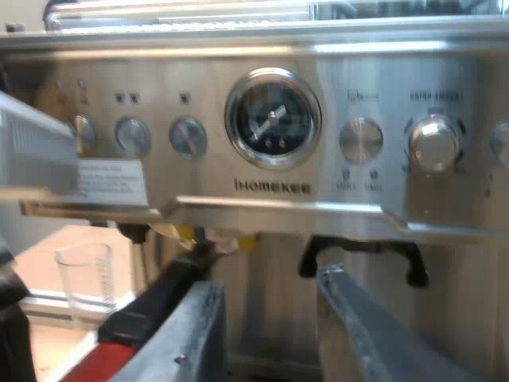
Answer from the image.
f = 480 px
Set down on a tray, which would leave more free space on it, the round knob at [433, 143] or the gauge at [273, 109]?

the round knob

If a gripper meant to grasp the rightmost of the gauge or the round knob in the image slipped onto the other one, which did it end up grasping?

the gauge

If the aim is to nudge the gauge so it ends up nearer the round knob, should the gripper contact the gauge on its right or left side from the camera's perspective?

left

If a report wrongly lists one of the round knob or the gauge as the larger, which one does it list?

the round knob

